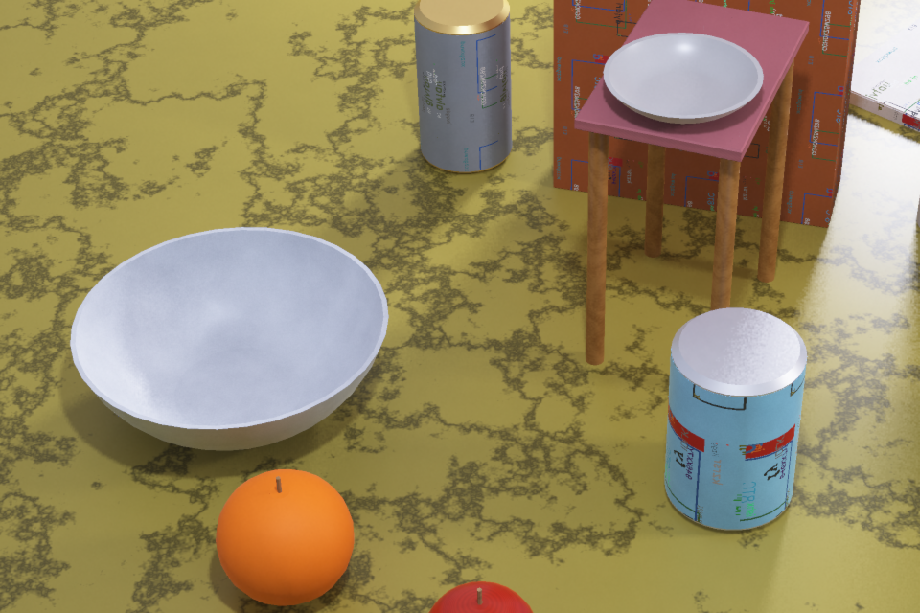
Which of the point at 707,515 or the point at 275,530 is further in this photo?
the point at 707,515

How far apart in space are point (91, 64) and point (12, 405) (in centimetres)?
39.8

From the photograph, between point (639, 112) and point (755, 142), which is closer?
point (639, 112)

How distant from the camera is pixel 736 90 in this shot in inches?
44.08

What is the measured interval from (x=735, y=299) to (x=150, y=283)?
378mm

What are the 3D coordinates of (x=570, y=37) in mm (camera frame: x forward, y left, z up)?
(1304, -73, 178)

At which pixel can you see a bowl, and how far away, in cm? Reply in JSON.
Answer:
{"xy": [683, 77], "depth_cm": 113.6}

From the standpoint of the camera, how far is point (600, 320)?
1213 millimetres

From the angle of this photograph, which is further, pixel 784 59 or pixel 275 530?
pixel 784 59

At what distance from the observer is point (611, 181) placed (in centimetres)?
136.7

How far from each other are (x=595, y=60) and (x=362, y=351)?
265 millimetres

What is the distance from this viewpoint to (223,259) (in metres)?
1.26

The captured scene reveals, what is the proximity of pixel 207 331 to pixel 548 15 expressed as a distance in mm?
461

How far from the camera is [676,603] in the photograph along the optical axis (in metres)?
1.08

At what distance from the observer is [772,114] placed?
3.986 feet

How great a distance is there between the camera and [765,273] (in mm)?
1290

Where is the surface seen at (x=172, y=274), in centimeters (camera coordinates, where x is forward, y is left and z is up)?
(125.5, 18.3, 2.1)

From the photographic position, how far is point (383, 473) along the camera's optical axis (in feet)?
3.82
